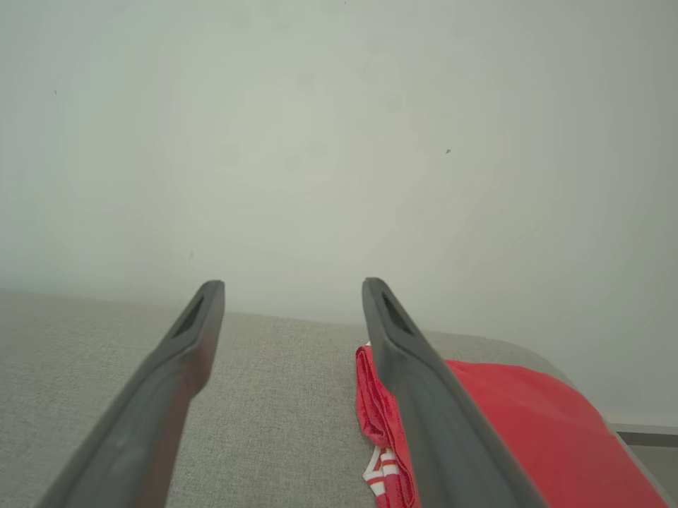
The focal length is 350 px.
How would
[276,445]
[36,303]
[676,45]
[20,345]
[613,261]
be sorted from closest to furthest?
[276,445] → [20,345] → [36,303] → [676,45] → [613,261]

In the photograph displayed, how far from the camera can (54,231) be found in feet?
1.746

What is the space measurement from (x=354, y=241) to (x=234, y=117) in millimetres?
248

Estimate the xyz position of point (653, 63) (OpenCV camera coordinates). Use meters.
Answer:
(0.402, -0.244, 0.475)

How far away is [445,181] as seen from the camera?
1.700 ft

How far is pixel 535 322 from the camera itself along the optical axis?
592 mm

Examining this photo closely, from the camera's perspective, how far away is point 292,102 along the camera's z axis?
1.583 feet

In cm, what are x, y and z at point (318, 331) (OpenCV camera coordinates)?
(-2.5, 9.1, 40.3)

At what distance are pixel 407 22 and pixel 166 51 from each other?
0.316 m

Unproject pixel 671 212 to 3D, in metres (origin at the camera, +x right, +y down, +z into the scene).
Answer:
(0.484, -0.060, 0.534)

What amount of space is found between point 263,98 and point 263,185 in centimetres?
11.7

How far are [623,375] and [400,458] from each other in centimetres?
61.7

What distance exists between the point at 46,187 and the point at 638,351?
101.9 centimetres

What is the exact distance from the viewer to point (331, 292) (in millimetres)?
572

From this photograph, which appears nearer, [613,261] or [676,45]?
[676,45]

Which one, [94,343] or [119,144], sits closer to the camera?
[94,343]

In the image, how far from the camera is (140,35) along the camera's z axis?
452 mm

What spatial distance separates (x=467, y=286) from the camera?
569 mm

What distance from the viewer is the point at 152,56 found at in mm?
460

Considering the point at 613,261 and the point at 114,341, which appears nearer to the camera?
the point at 114,341

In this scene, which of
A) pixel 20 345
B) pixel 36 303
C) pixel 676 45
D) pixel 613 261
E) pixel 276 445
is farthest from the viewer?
pixel 613 261

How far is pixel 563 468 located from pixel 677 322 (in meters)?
0.534

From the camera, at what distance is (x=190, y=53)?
461mm
